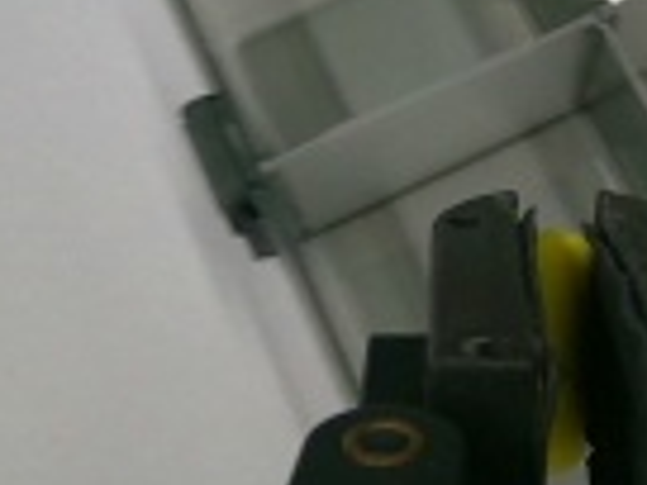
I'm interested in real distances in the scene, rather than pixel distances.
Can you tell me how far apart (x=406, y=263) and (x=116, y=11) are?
8.7cm

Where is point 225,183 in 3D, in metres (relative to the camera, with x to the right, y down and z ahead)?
(-0.016, -0.011, 0.184)

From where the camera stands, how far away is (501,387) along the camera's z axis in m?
0.07

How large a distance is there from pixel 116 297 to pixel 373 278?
0.05 meters

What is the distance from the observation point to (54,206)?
8.86 inches

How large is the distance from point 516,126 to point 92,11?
3.90 inches

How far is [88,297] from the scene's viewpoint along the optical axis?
21.9 centimetres

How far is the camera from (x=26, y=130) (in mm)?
231

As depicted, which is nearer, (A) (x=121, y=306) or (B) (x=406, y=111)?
(B) (x=406, y=111)

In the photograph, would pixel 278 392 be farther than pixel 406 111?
Yes

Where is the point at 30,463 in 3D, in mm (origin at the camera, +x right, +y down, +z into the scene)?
(-56, 43, 212)

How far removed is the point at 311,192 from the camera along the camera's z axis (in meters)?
0.19

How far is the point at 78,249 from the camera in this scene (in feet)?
0.73

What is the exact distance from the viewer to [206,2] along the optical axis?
7.77 inches

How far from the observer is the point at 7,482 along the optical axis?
0.21m

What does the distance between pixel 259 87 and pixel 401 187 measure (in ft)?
0.13
